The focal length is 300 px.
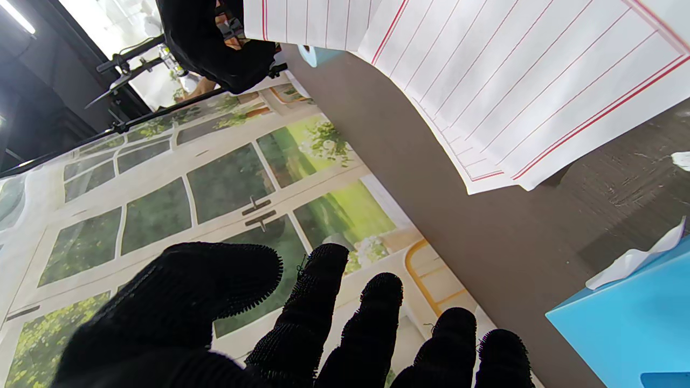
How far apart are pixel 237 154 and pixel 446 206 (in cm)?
59.3

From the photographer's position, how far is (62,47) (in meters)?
2.867

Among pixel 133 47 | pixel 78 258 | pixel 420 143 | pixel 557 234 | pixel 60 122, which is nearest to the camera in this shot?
pixel 557 234

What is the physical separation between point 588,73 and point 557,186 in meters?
0.092

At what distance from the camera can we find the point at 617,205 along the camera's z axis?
0.192m

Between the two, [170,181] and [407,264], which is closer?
[407,264]

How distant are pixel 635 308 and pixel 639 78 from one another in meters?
0.118

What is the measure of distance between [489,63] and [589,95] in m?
0.074

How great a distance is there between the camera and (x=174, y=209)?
708 mm

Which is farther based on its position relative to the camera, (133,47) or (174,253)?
(133,47)

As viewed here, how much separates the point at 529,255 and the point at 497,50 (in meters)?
0.208

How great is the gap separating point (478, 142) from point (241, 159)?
0.660 meters

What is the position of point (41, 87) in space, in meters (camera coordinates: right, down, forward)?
(-2.960, -1.195, 2.901)

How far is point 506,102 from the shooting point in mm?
225

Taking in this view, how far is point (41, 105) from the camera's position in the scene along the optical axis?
9.676ft

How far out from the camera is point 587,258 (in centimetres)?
23.7

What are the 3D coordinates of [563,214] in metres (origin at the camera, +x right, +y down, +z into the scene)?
(0.184, 0.007, 0.238)

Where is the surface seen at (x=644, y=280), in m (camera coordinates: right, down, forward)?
(0.148, 0.036, 0.139)

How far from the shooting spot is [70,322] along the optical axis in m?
0.557

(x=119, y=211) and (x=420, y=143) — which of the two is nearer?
(x=420, y=143)

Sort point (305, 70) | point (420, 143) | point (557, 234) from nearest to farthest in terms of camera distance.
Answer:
point (557, 234) → point (420, 143) → point (305, 70)

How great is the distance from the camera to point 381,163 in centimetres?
60.3

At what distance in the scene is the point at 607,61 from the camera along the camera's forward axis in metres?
0.157
